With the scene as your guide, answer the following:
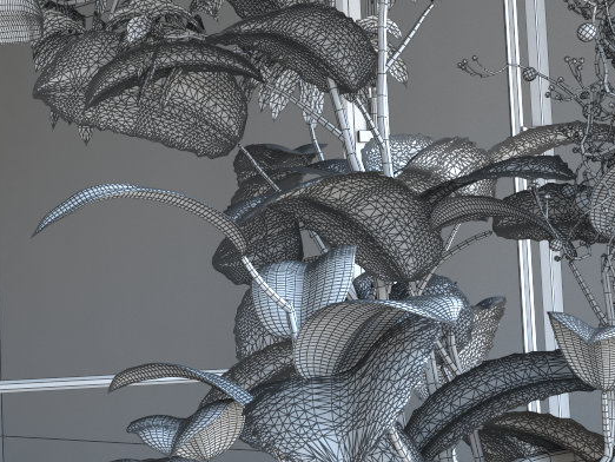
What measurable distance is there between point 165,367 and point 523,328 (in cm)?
193

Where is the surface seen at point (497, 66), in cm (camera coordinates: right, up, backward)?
(115, 100, -652)

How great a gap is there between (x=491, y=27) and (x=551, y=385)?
224 inches

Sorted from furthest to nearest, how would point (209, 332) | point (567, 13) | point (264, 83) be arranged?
point (209, 332)
point (567, 13)
point (264, 83)

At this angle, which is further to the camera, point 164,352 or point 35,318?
point 35,318

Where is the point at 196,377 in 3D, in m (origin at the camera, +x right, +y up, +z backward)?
(-0.09, -0.12, -0.87)

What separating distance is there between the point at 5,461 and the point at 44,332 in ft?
4.02

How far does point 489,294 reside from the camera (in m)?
6.49

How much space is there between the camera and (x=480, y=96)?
6575 mm

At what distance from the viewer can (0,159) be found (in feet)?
29.5

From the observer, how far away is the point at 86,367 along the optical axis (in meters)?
8.33

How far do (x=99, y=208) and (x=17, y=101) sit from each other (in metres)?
1.39

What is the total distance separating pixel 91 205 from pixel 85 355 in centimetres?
122

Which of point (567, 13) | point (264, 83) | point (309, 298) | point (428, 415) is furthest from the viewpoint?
point (567, 13)

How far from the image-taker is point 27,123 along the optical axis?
884 centimetres

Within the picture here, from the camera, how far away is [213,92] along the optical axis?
4.84 feet

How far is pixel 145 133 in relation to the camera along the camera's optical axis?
5.01ft

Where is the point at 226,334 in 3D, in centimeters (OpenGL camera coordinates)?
(-59, -75, -757)

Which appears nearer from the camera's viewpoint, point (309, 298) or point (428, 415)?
point (309, 298)

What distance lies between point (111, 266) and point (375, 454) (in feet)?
24.1

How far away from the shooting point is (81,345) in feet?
27.5

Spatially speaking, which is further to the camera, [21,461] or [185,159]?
[21,461]

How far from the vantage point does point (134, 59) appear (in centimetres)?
136
